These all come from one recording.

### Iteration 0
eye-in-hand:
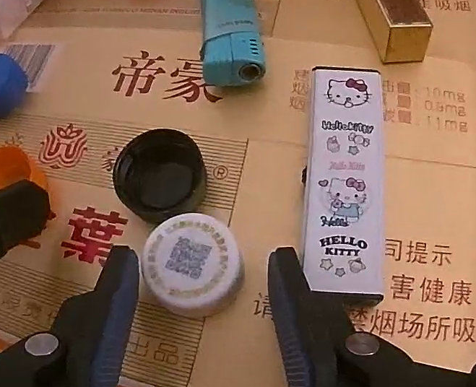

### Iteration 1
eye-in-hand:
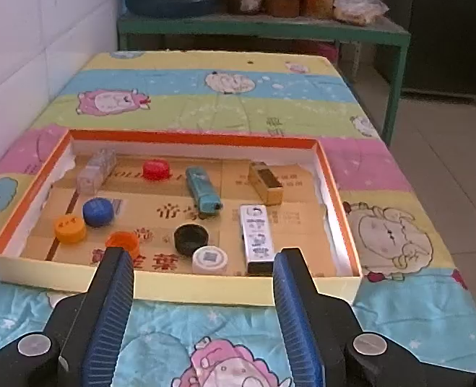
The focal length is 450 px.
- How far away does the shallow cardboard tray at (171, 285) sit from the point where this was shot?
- About 13.2 inches
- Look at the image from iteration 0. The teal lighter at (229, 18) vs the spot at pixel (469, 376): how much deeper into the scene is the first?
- About 3.4 inches
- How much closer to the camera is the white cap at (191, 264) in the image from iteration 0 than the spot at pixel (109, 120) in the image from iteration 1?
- 19.2 inches
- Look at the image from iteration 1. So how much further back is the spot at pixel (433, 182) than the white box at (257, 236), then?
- About 44.3 inches
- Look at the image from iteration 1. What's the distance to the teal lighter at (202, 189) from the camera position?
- About 17.6 inches
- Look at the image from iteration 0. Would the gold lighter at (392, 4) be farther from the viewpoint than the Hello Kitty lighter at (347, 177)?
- Yes
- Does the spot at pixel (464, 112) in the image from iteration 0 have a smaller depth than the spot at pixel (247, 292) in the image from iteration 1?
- Yes
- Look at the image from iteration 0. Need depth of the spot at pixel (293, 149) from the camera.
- About 6.0 inches
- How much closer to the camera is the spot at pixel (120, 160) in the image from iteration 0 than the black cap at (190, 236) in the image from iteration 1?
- 10.0 inches
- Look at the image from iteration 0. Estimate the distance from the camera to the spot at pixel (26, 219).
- About 5.2 inches
